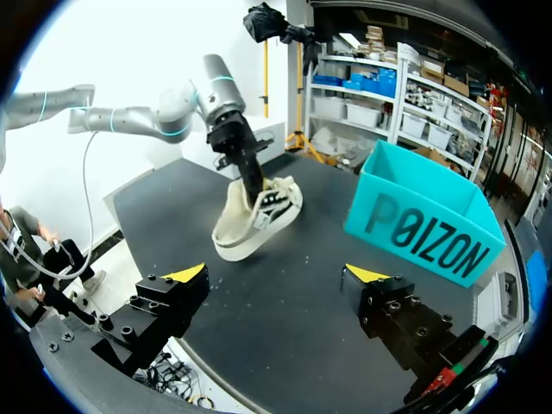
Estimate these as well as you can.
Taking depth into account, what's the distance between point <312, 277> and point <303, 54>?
235.3cm.
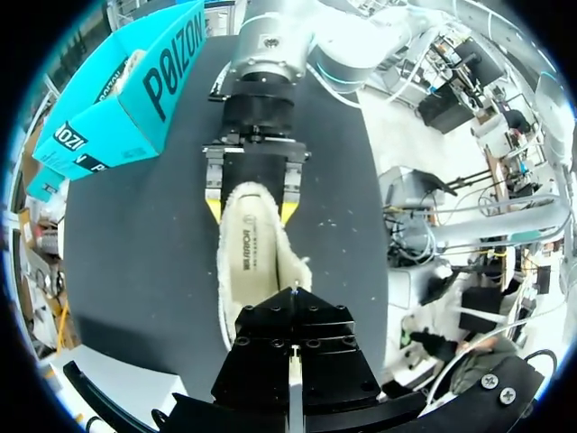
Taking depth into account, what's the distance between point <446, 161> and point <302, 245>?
235.2cm.
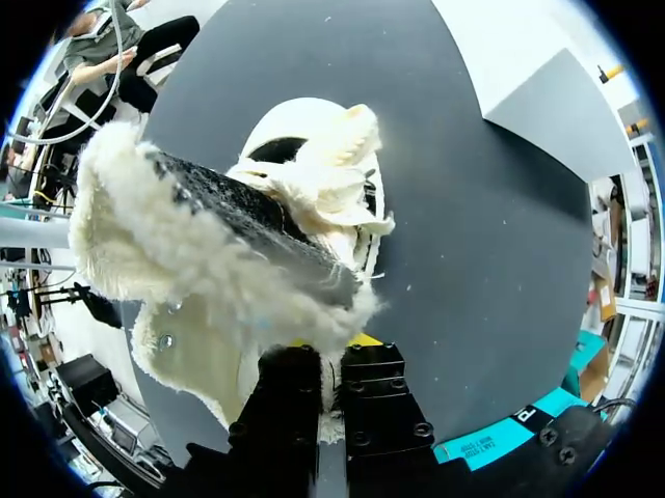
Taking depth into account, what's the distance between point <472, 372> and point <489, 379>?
3.6cm.
